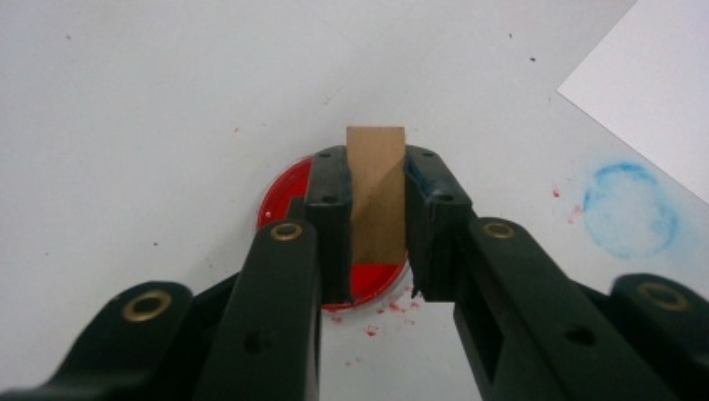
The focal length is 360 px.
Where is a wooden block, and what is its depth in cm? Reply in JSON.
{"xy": [375, 142], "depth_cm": 10.3}
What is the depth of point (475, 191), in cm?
18.9
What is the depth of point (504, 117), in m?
0.195
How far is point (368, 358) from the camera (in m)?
0.178
